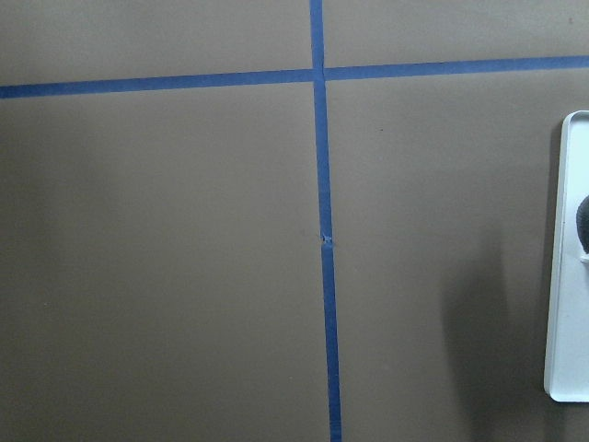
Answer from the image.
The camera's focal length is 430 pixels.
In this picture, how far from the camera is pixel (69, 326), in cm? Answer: 35.7 cm.
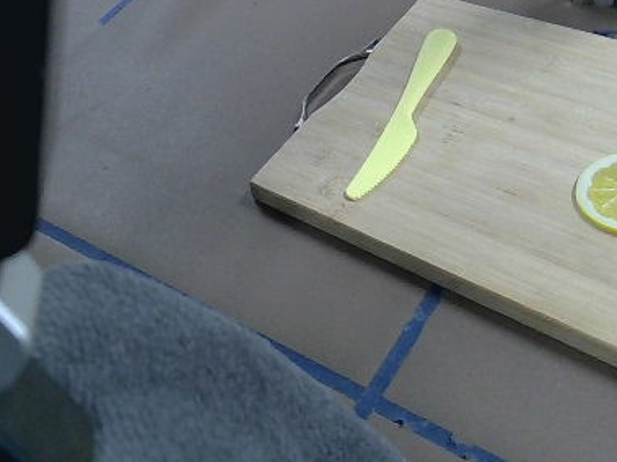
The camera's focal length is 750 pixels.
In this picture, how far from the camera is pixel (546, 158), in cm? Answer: 49.5 cm.
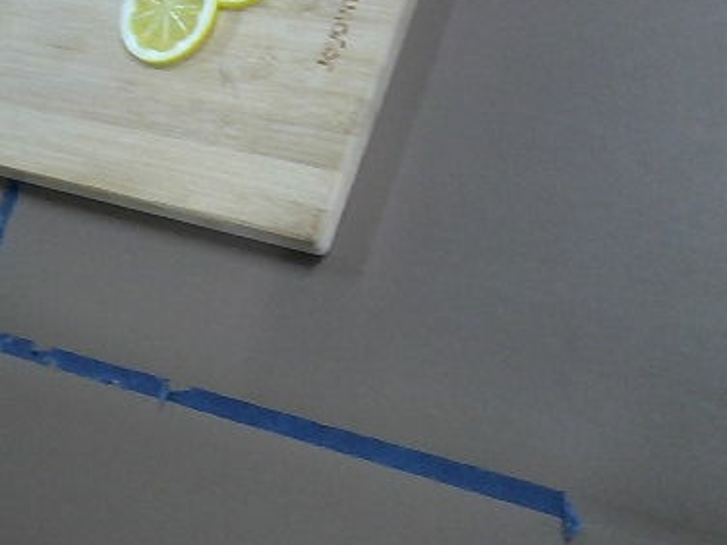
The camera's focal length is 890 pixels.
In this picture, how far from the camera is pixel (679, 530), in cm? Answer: 33.8 cm.
